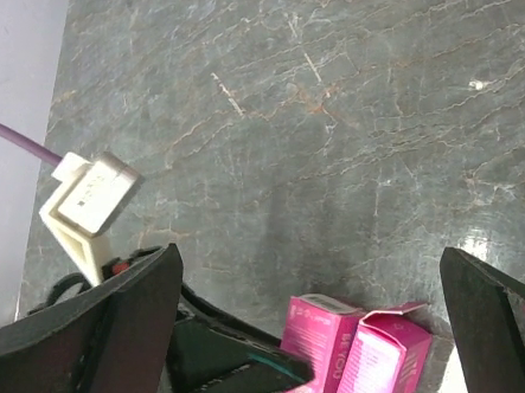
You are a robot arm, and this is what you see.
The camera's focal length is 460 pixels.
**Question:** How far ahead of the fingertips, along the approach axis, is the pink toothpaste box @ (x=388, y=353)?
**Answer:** 1.3 cm

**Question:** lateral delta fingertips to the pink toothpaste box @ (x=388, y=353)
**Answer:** right by 4.0 cm

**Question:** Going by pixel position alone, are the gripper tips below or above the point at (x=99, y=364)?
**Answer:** above

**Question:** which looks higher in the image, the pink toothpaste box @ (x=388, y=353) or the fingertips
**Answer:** the fingertips

